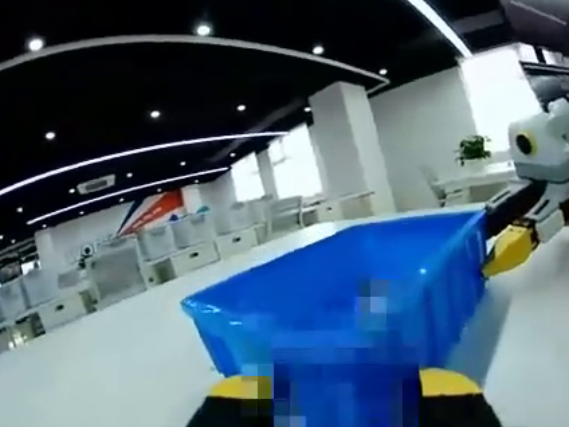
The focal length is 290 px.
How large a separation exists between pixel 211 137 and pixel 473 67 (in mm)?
5011

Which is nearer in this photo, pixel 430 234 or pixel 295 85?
pixel 430 234

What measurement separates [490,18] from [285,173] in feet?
16.08

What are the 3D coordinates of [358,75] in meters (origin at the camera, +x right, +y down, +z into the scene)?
(1.173, -2.410, 4.354)

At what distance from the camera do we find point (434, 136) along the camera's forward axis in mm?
4213

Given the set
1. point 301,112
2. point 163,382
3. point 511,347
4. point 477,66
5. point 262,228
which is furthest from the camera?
point 301,112

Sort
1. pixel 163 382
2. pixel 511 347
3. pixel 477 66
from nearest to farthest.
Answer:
pixel 511 347, pixel 163 382, pixel 477 66

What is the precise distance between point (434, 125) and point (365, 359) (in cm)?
504.2

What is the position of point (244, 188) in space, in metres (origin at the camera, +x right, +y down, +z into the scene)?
(-0.938, -0.582, 6.571)

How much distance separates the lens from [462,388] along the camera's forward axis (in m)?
0.07

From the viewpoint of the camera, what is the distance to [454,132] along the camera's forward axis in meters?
3.94

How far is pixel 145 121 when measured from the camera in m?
4.12

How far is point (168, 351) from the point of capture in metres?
0.29

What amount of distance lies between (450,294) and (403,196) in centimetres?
515.9

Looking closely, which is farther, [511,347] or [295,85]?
[295,85]

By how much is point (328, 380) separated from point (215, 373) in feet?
0.57

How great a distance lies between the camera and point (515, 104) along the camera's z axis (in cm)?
302.7

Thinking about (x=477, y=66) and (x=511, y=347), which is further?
(x=477, y=66)

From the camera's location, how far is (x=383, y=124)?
490.5cm

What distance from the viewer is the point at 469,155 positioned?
2.25 meters

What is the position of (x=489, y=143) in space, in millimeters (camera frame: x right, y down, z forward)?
(2019, -777, 2244)

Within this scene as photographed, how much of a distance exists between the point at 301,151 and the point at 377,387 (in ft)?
18.74

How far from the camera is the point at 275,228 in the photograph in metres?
2.73
